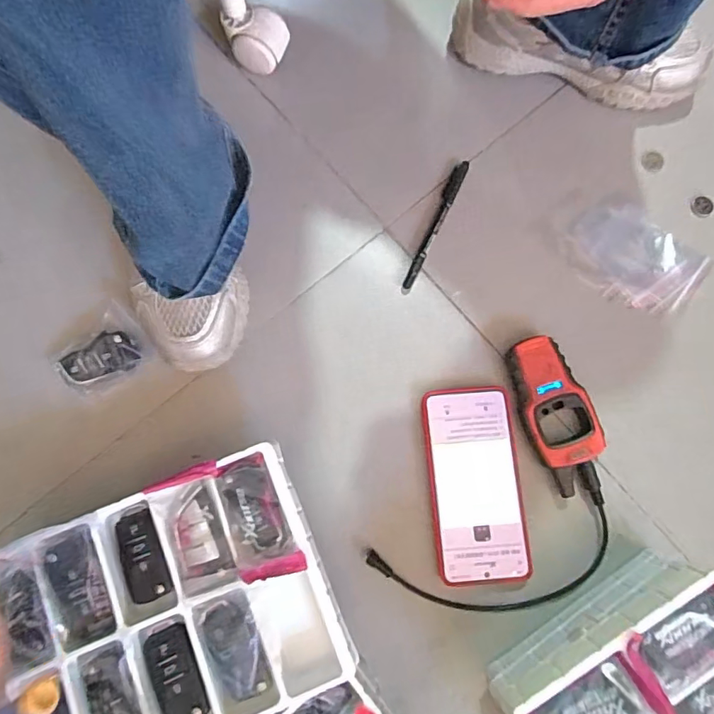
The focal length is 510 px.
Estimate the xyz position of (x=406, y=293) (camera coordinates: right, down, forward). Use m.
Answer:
(0.047, -0.060, 0.477)

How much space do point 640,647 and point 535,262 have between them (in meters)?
0.320

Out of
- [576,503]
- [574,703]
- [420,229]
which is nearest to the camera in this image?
[574,703]

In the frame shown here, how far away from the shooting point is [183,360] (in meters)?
0.428

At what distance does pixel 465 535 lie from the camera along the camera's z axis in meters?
0.424

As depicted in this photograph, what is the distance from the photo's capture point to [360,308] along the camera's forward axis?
1.582ft

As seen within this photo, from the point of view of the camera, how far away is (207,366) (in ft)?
1.444

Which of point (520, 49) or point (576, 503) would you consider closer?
point (576, 503)

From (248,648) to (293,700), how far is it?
0.046 meters

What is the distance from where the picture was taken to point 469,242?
0.485 meters

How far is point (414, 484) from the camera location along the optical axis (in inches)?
17.35

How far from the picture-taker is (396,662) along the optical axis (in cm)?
41.1

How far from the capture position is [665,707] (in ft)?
1.055

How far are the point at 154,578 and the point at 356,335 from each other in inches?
10.17

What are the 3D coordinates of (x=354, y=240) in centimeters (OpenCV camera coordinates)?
(-0.2, -11.3, 49.2)

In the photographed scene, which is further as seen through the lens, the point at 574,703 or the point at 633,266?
the point at 633,266

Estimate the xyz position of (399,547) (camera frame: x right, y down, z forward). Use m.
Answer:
(0.036, 0.162, 0.428)

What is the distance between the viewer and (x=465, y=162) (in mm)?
497

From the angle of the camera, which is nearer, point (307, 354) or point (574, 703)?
point (574, 703)

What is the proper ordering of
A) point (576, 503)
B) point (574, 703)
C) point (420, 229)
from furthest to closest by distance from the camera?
point (420, 229) → point (576, 503) → point (574, 703)

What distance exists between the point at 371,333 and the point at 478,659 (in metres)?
0.290

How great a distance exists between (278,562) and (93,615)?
140mm

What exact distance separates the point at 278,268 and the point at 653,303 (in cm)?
35.4
